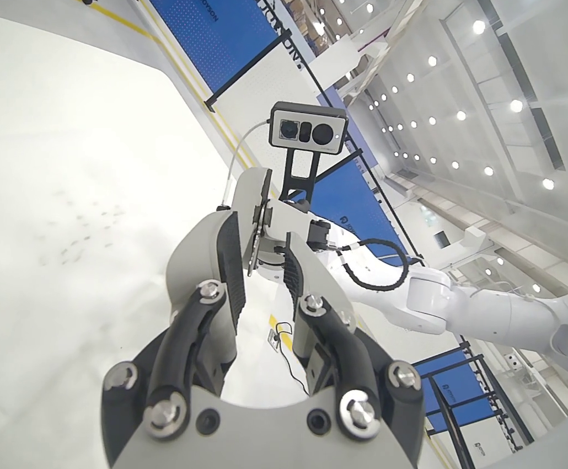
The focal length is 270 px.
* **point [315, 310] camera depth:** 0.09 m
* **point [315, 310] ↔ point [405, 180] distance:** 8.17 m
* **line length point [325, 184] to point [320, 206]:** 0.28 m
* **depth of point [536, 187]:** 5.02 m
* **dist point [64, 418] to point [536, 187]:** 7.04 m
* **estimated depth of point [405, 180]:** 7.40 m
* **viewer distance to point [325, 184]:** 3.36 m
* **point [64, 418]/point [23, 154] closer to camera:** point [64, 418]
